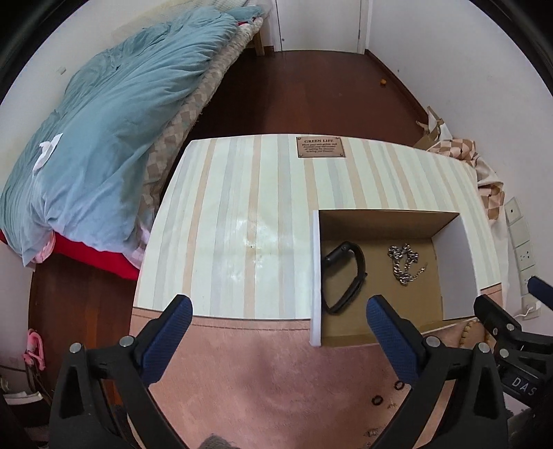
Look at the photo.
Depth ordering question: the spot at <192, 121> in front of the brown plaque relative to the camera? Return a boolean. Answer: false
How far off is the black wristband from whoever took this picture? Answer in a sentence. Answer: In camera coordinates, the black wristband has a depth of 9.1 in.
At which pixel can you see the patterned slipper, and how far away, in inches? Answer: I don't see the patterned slipper anywhere in the frame.
